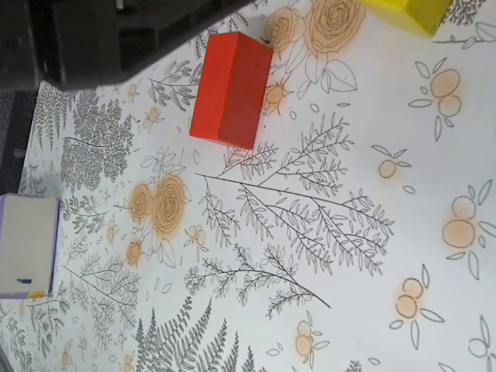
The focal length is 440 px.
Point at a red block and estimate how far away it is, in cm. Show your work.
Location: (224, 114)
Edge pixels: (200, 81), (264, 95)
Size in the image = sqrt((264 - 200)^2 + (95 - 81)^2) = 66 px
Real size: about 3.9 cm
Depth = focal length * real size / size in the image = 440 * 3.9 / 66 = 26.0 cm
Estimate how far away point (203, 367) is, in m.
0.280
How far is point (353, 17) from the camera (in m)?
0.231
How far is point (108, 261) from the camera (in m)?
0.385
